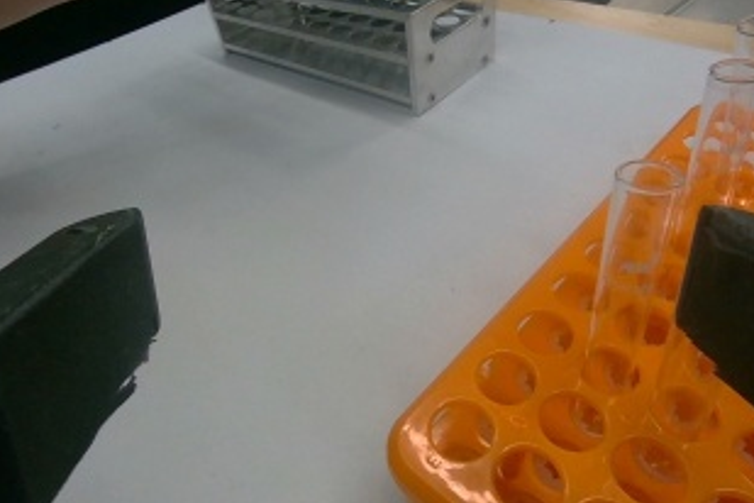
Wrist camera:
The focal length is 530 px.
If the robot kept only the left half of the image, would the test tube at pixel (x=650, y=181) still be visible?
no

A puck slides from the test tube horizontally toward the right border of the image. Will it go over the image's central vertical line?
no

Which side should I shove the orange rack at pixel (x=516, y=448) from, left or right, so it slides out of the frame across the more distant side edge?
right

